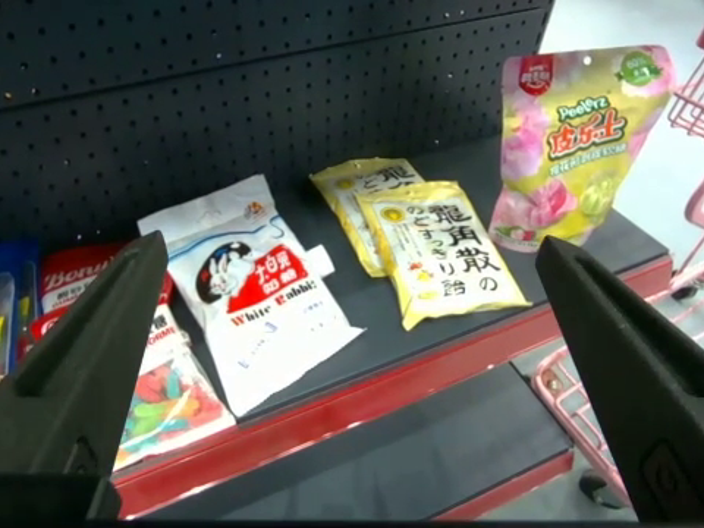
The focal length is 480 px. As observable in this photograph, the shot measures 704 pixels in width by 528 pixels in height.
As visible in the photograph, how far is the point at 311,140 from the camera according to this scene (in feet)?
1.974

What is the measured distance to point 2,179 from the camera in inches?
17.99

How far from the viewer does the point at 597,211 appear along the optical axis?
54.3cm

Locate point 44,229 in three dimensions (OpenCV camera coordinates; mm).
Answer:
(-344, -38, 510)

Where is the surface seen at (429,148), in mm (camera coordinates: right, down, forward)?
(108, -163, 693)

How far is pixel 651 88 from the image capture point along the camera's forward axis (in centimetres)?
48.3

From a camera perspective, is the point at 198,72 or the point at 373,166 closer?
the point at 198,72

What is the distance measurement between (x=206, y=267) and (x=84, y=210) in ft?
0.618

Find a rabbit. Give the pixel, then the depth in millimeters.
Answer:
(254, 294), 443 millimeters

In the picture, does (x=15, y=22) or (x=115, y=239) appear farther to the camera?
(x=115, y=239)

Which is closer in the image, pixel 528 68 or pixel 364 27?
pixel 528 68

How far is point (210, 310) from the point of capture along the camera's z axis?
0.425 m

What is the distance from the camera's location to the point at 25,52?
1.325ft

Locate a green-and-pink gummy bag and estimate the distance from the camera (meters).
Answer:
[575,138], 0.491 meters

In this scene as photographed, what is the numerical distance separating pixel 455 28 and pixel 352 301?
36.0 centimetres

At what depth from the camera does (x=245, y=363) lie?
413 millimetres

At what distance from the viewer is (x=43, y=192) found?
48.5 cm

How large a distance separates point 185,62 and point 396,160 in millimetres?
301

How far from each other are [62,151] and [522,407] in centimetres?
80.5
